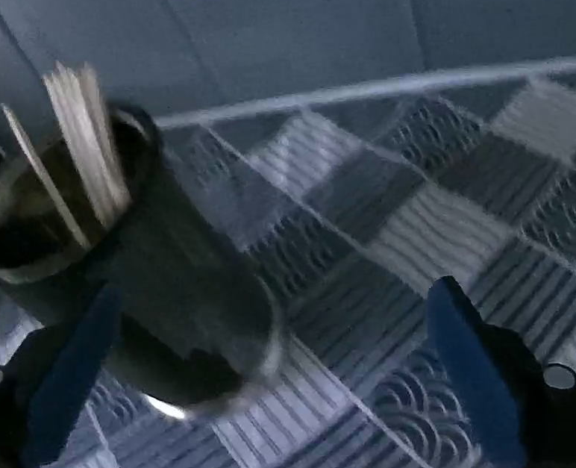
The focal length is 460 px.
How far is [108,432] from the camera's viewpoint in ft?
0.921

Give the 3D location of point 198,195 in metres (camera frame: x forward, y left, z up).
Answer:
(0.396, 0.078, 0.033)

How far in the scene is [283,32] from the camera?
362mm

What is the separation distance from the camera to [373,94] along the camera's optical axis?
1.307 feet

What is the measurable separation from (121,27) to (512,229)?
0.374m

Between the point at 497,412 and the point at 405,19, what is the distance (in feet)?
1.089

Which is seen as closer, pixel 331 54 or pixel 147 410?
pixel 147 410

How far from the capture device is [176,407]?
0.272 metres

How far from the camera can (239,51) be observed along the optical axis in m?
0.385

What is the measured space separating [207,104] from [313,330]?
10.60 inches

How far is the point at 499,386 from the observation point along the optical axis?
78mm

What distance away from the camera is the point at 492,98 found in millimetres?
349

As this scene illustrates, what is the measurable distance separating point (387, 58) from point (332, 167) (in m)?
0.109

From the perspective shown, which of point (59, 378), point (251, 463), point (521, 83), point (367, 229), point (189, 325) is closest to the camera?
point (59, 378)

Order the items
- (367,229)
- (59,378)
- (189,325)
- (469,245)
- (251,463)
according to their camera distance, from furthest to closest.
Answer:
(367,229)
(469,245)
(251,463)
(189,325)
(59,378)

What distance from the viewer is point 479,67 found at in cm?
35.7

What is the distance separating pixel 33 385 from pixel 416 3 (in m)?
0.354

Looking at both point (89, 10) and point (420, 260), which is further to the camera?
point (89, 10)

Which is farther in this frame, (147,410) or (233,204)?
(233,204)

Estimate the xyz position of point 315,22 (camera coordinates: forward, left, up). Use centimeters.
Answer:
(34.8, -2.4, 17.2)

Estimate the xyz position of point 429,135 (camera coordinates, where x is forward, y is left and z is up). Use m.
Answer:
(0.350, -0.114, 0.076)

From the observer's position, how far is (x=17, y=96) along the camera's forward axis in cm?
48.0

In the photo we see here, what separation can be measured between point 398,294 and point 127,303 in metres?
0.170
